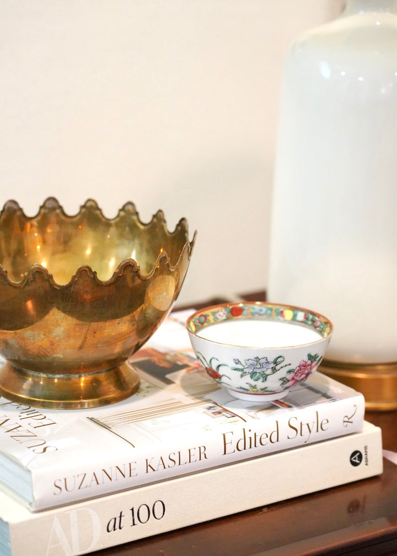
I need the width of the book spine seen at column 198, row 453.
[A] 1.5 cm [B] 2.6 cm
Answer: [B]
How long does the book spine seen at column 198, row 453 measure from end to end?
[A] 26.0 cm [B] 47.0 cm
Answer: [A]
